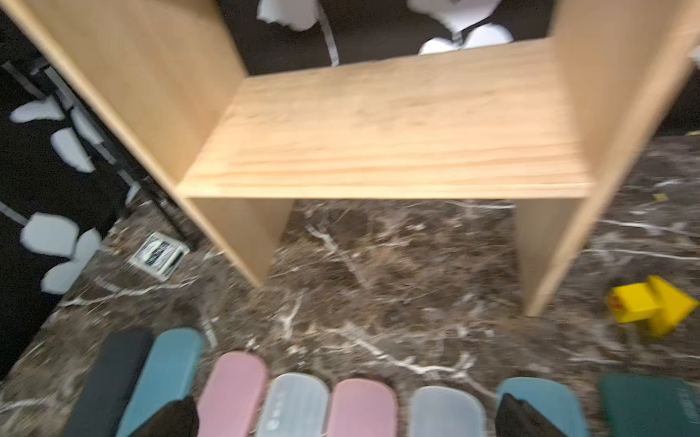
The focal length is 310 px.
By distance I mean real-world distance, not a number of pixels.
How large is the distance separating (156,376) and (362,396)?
0.987 feet

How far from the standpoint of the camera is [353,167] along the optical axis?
0.292m

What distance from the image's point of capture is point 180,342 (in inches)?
17.87

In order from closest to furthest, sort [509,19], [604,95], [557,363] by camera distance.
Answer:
[604,95] < [557,363] < [509,19]

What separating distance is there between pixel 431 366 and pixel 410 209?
0.234 metres

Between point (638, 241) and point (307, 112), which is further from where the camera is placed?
point (638, 241)

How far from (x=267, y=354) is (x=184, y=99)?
316mm

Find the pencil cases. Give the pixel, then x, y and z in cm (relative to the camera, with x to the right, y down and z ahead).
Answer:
(359, 434), at (1.1, 22.6, 33.9)

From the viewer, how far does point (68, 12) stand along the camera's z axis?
226mm

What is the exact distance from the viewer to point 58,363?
48.3cm

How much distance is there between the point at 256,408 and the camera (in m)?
0.379

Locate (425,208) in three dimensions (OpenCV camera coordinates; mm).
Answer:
(123, -13, 518)

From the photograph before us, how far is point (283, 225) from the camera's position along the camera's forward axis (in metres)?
0.556

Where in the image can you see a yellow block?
[648, 305]

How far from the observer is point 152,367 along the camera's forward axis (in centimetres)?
43.8

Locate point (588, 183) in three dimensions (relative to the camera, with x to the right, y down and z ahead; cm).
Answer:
(17.0, -2.3, 22.9)

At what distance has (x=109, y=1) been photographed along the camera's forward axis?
0.257 metres

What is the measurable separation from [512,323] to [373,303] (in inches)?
6.88

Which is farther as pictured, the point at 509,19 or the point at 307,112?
the point at 509,19
